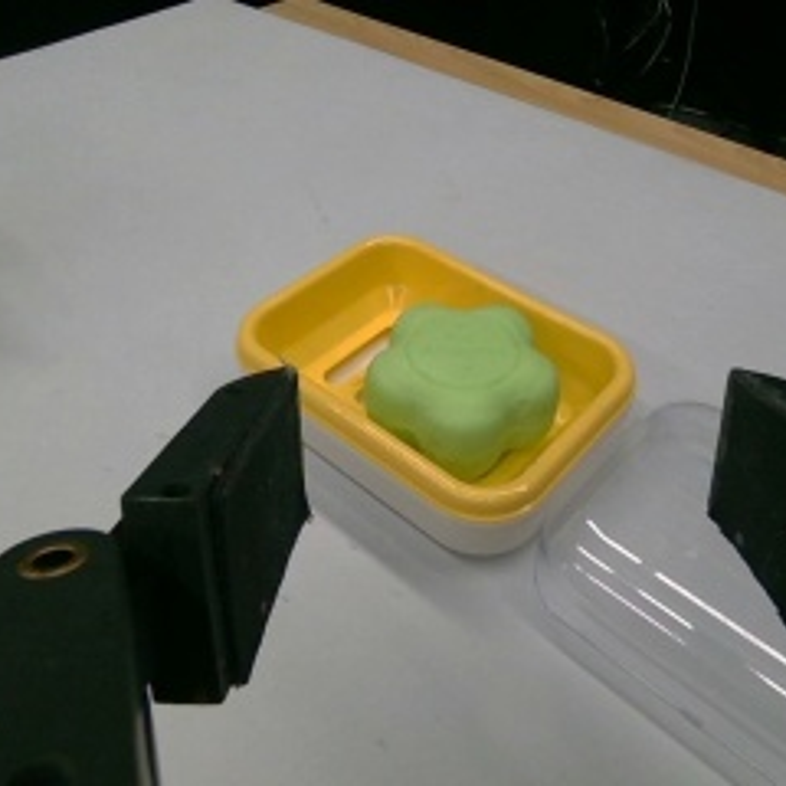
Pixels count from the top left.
Can you tell whether the green soap is broader than 3 centimetres? Reply YES or NO.

YES

